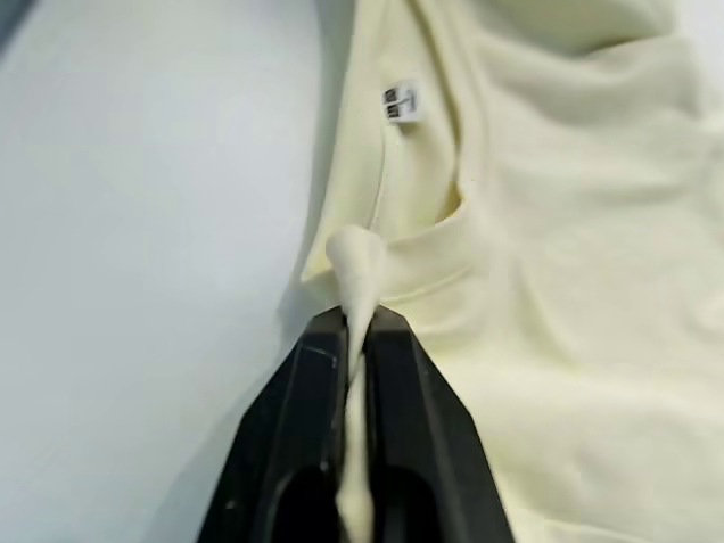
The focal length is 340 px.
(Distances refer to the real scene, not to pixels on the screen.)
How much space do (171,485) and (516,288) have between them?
0.392ft

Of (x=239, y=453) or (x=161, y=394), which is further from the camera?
(x=161, y=394)

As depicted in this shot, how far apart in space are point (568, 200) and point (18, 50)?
188mm

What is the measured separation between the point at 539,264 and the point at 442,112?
0.223ft

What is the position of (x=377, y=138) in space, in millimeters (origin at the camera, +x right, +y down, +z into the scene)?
(5, -44, 118)

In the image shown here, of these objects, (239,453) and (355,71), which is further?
(355,71)

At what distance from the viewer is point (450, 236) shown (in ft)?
0.371

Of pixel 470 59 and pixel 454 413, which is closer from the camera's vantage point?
pixel 454 413

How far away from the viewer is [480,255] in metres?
0.120

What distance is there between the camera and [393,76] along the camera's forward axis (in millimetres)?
126

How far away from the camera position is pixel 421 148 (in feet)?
0.407

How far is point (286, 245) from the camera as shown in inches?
4.11

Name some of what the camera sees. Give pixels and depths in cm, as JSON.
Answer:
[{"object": "neck label", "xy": [398, 103], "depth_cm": 12.1}]

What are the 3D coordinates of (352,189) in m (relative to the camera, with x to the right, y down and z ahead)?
(-0.003, -0.026, 0.112)

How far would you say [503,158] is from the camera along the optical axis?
0.139m

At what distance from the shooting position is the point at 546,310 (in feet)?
0.417

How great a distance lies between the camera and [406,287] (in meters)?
0.107

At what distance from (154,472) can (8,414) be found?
33 millimetres
